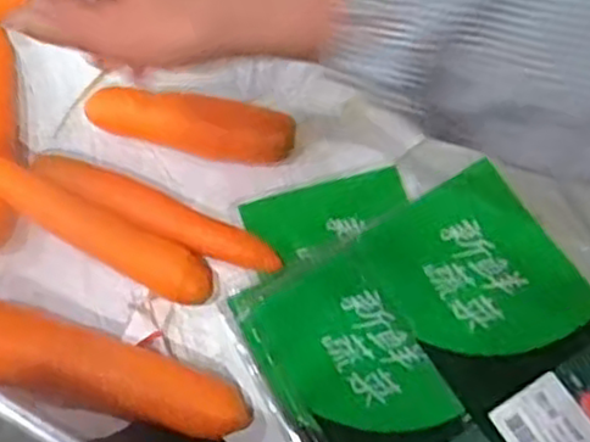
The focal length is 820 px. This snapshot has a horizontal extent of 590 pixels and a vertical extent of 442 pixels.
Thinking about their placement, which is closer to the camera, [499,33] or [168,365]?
[499,33]

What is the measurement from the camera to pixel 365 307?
1.577 ft

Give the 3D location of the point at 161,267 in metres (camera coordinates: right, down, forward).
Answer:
(-0.076, 0.025, 0.450)

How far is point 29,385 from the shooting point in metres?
0.424

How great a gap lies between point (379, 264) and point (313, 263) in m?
0.038

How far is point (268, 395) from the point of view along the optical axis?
0.463m

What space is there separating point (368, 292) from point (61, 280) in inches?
6.97

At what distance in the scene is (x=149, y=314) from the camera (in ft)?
1.486

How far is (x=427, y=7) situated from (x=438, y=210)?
0.207 metres

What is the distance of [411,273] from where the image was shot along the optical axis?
19.31 inches

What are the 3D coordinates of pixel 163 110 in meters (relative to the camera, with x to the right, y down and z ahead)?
(-0.079, -0.066, 0.476)

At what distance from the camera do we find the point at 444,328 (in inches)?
19.20

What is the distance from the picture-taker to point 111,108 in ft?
1.556

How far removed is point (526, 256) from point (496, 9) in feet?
0.743

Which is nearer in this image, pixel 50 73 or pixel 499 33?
pixel 499 33

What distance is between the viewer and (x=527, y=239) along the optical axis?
49.9cm

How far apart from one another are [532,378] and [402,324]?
75mm

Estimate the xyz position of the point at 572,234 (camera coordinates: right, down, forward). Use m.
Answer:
(0.159, 0.007, 0.515)

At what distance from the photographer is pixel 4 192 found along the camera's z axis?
17.13 inches

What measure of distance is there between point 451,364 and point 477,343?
0.019 metres
